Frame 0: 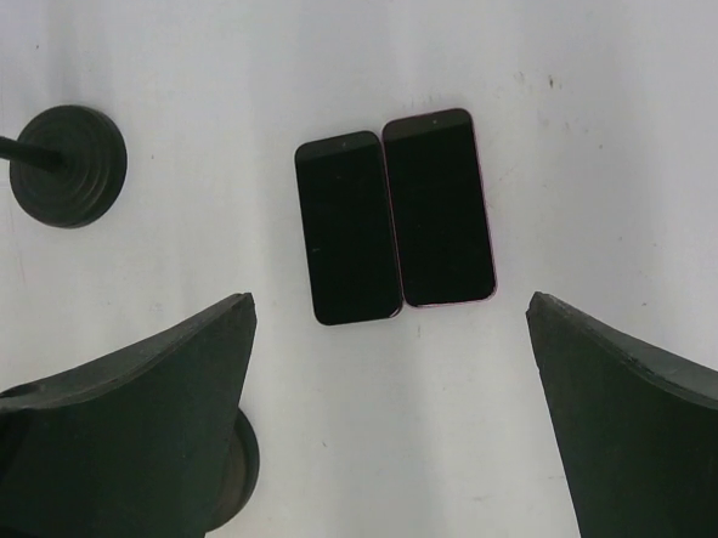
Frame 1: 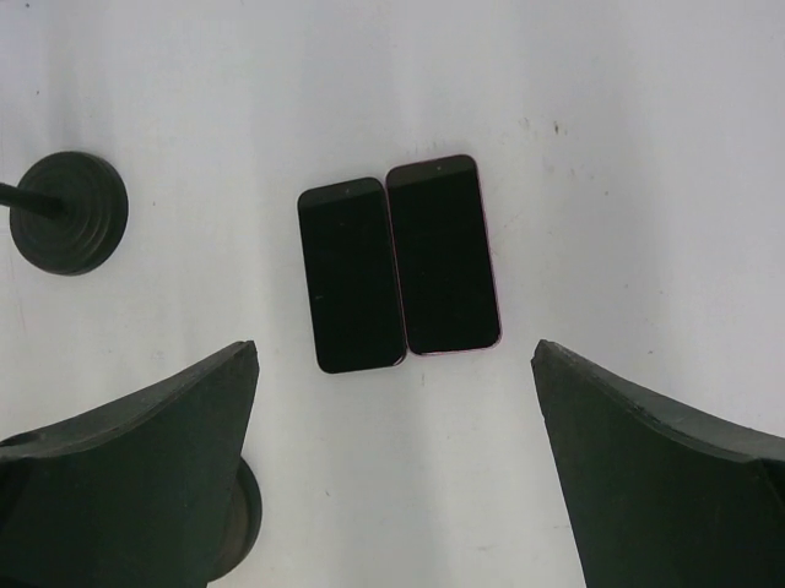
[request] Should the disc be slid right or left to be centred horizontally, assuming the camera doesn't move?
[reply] Right
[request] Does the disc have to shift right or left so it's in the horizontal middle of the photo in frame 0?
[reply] Right
